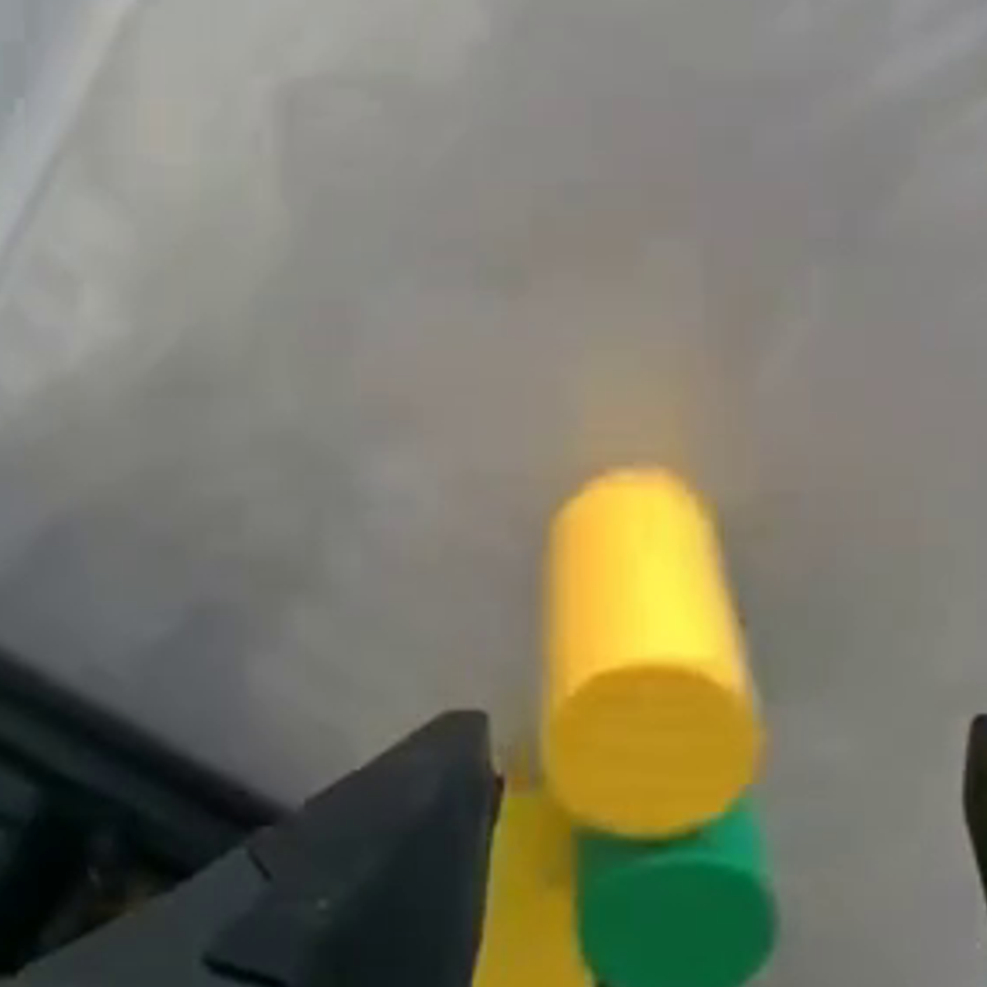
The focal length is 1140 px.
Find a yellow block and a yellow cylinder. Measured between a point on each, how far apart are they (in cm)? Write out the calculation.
Yellow block: pixel (533, 978), depth ≈ 21.8 cm
Yellow cylinder: pixel (649, 694), depth ≈ 15.2 cm
Gap across the image ≈ 6.5 cm
Depth gap = 21.8 - 15.2 = 6.6 cm
Total distance = √(gap across the image² + depth gap²) = √(6.5² + 6.6²) = 9.3 cm
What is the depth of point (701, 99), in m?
0.172
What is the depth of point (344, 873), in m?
0.072
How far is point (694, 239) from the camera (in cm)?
18.2
